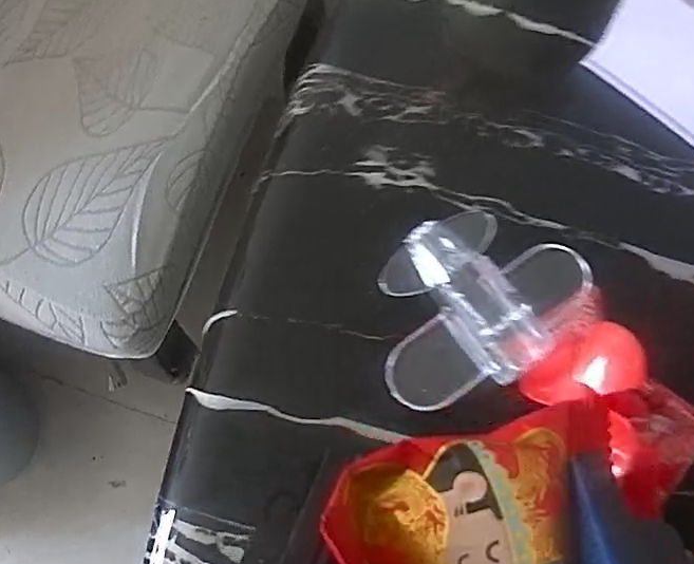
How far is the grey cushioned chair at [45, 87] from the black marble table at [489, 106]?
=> 503 millimetres.
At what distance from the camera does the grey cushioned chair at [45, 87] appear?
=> 573 millimetres.
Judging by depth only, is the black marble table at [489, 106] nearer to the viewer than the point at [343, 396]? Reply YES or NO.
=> NO.
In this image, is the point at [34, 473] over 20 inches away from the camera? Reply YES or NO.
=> YES.
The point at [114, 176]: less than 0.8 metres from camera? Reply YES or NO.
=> YES.
